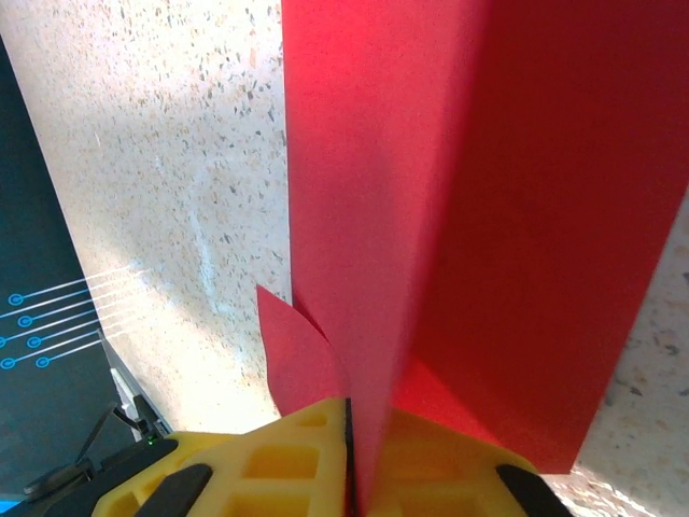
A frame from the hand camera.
(1) am I lined up on the red paper at pixel (489, 153) to within 1 inch
Return a boolean.
Solution: False
